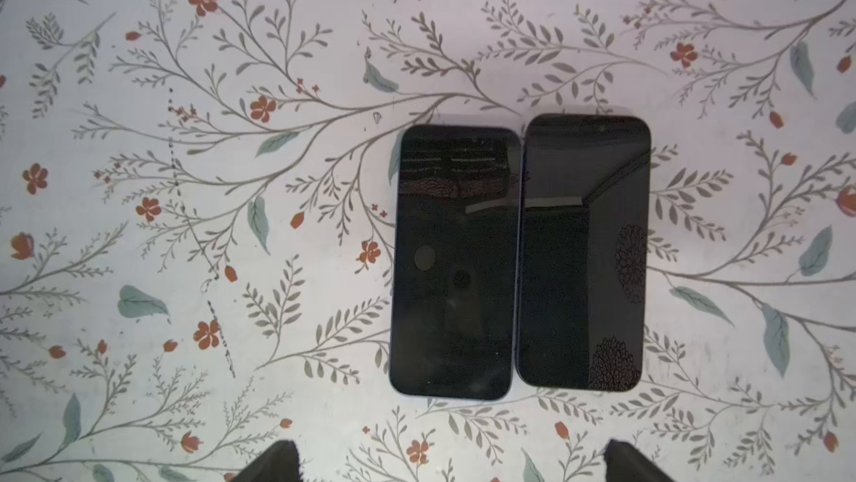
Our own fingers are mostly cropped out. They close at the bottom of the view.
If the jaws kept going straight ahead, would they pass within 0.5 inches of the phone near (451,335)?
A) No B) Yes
A) No
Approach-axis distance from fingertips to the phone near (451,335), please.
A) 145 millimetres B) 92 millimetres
B) 92 millimetres
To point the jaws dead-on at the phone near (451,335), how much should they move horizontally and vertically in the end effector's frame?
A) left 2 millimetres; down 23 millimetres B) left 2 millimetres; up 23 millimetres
A) left 2 millimetres; down 23 millimetres
